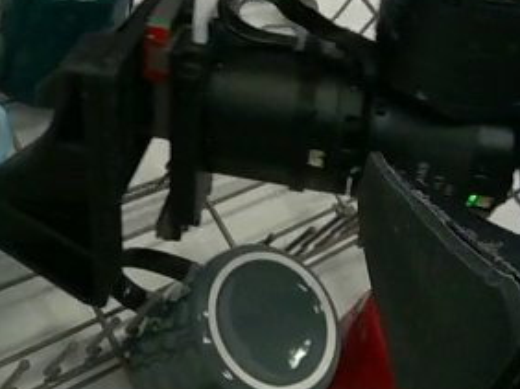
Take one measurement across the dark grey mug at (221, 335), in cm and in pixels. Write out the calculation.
Actual span ~ 11.8 cm
Edge pixels: (125, 344), (338, 326)
Span in pixels = sqrt((338 - 125)**2 + (344 - 326)**2) = 214 px
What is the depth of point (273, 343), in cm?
34.6
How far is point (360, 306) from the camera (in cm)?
40.9
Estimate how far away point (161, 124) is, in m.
0.258
